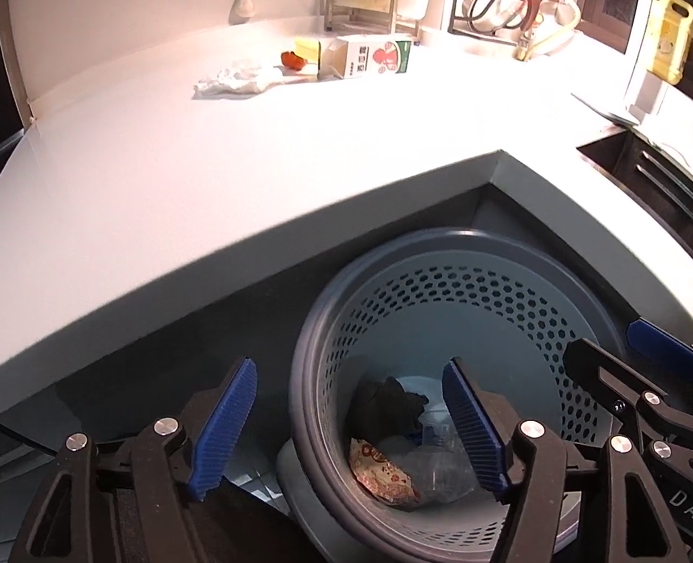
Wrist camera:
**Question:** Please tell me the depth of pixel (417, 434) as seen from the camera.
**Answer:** Around 37.9 centimetres.

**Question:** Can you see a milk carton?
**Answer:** Yep.

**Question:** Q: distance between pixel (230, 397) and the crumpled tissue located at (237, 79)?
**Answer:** Around 33.9 centimetres.

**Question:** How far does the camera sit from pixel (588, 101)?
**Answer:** Around 41.1 centimetres.

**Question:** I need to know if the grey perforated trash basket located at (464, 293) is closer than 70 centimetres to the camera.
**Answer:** Yep.

